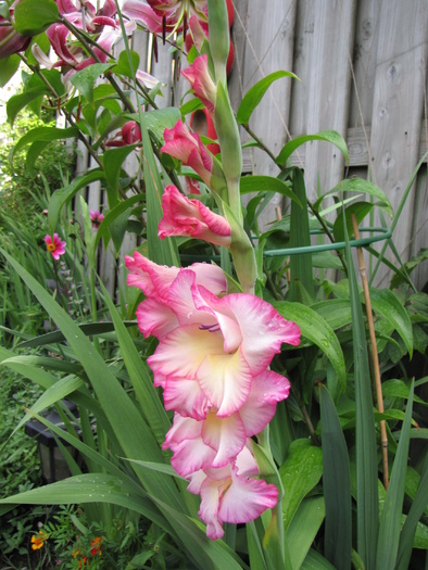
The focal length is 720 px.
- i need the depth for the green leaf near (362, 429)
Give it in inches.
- about 25.2 inches
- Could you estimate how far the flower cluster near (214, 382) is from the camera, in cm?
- about 42.5 centimeters
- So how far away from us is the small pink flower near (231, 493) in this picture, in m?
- about 0.450 meters
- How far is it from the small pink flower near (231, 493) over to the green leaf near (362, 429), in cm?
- about 22.4 centimeters
